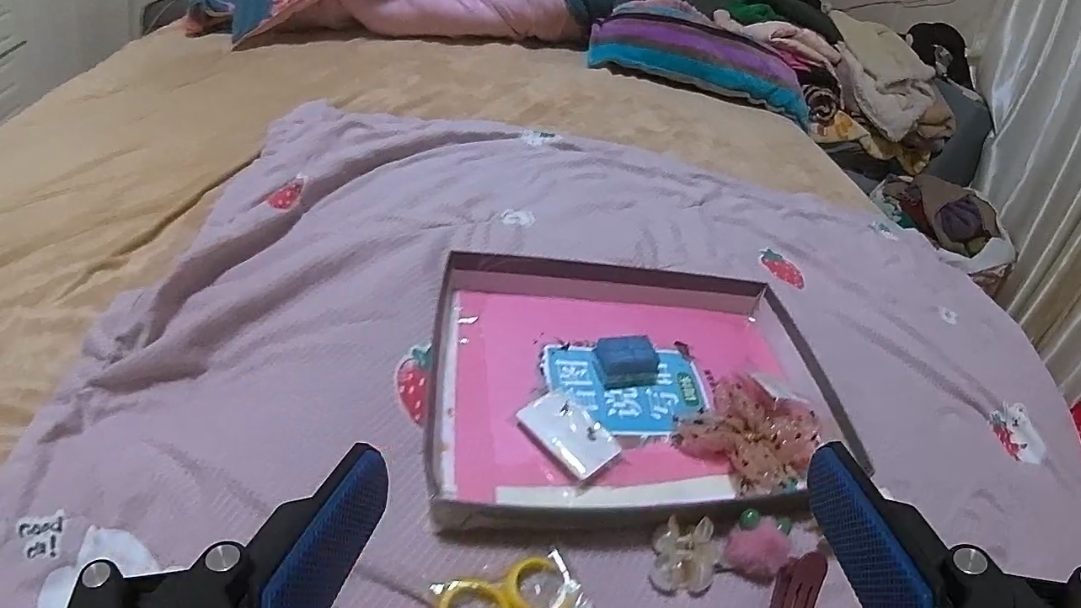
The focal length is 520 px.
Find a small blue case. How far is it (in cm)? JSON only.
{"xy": [627, 358], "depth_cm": 37.8}
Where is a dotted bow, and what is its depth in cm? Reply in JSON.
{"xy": [751, 429], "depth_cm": 36.3}
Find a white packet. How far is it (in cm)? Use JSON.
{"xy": [570, 438], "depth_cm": 32.9}
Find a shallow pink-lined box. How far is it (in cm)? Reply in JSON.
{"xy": [604, 269], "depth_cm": 45.3}
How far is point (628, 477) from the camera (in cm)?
32.8
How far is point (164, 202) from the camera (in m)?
0.434
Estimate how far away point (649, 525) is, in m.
0.289
